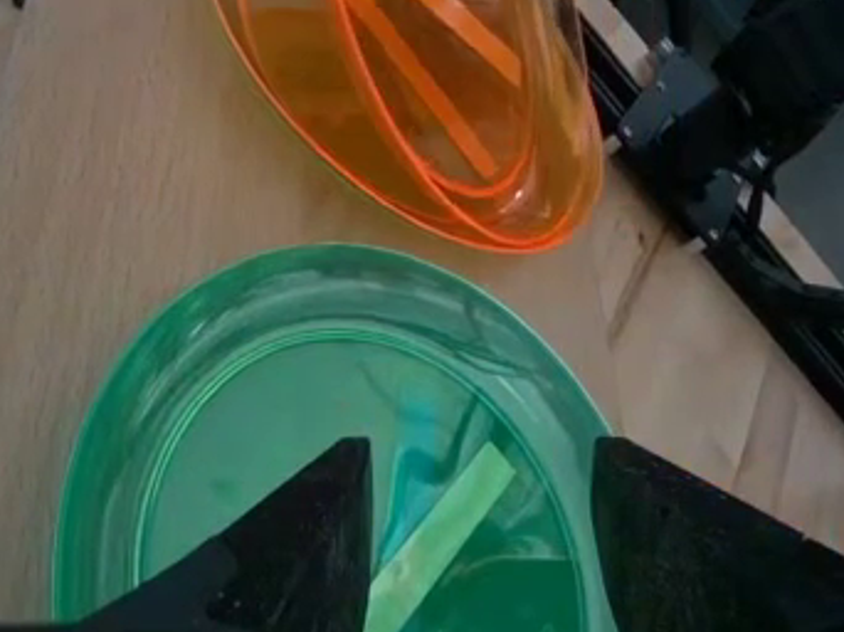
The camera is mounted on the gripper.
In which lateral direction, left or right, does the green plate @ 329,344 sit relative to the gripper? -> Left, no doubt.
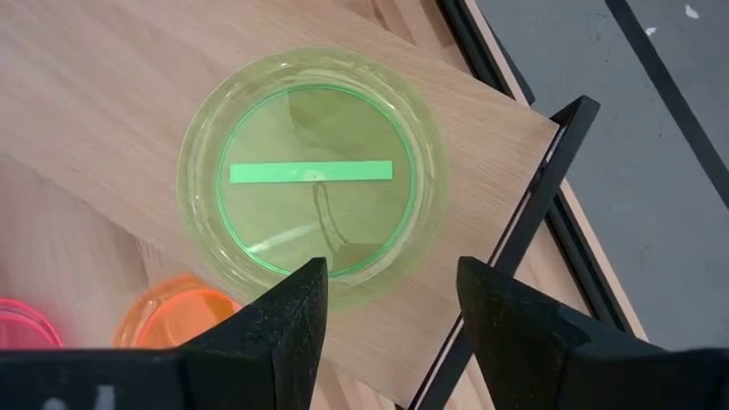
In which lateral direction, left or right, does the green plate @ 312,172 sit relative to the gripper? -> Left, no doubt.
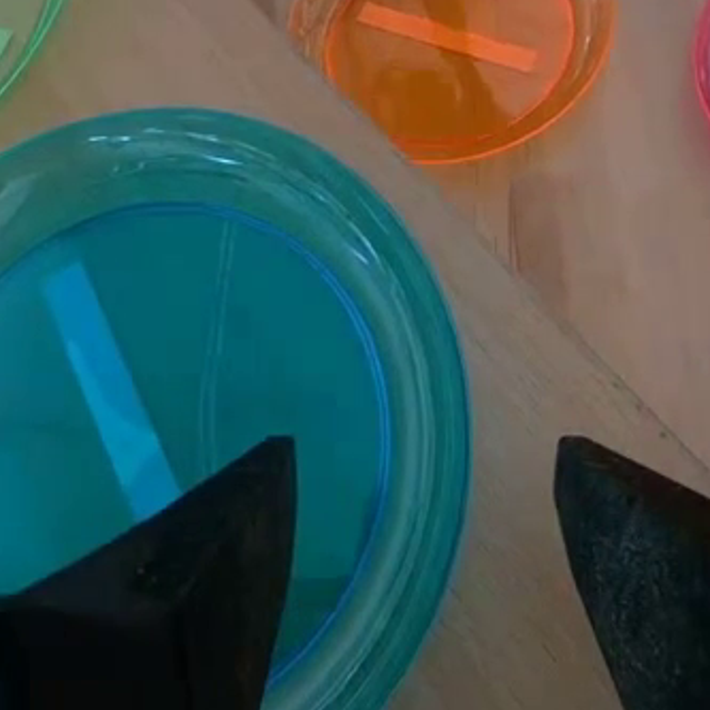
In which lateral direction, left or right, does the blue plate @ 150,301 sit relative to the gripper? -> Left, no doubt.
